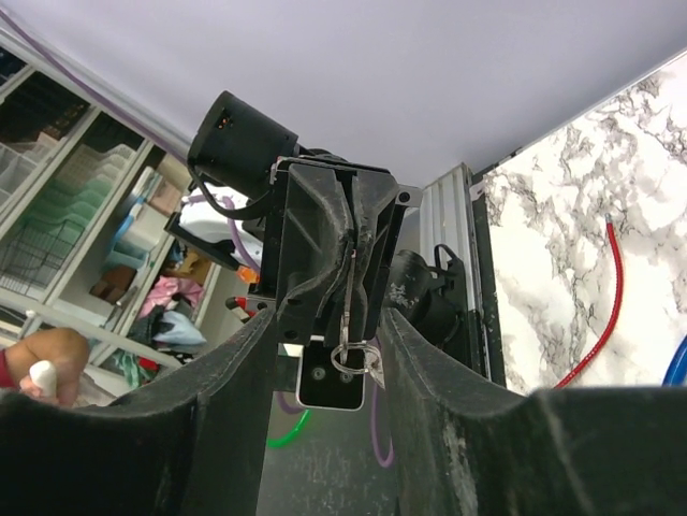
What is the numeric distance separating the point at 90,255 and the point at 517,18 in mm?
2167

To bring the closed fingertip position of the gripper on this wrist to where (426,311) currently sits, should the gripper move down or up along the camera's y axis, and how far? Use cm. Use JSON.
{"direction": "down", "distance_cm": 4.0}

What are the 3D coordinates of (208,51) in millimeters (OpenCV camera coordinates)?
(-196, -298, 596)

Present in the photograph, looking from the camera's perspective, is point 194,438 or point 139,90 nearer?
point 194,438

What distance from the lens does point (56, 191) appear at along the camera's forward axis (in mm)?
2073

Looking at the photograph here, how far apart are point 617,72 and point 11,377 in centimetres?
133.2

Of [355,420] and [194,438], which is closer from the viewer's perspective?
[194,438]

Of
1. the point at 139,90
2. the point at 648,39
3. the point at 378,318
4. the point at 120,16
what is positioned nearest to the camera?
the point at 378,318

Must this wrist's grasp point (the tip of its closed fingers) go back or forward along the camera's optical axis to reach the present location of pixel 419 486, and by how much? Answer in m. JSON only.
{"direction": "back", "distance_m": 0.082}

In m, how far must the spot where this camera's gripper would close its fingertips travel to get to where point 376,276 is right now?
0.08

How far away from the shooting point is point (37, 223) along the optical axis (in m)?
1.94

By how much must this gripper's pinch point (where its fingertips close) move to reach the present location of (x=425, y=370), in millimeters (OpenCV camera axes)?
(22, 3, -62)

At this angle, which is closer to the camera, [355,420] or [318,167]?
[318,167]

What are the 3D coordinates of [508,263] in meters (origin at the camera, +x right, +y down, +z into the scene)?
(0.203, 0.005, 0.529)

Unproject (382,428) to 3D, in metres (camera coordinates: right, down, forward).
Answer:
(0.047, 0.219, 0.548)

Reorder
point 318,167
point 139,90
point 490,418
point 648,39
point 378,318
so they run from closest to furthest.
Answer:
point 490,418 < point 318,167 < point 378,318 < point 648,39 < point 139,90

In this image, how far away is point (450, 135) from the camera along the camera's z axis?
0.67m

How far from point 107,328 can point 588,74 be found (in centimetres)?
217.0

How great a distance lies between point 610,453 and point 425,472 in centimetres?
3.5

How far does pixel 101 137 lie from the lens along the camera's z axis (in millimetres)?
2391

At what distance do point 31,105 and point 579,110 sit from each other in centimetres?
254.7

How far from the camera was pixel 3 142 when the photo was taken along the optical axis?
1.98 m

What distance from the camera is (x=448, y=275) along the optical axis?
1.927 feet

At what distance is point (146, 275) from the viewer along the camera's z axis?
2082 mm

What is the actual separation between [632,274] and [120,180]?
2394mm

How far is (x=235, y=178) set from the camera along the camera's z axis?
10.81 inches

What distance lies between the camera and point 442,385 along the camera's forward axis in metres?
0.08
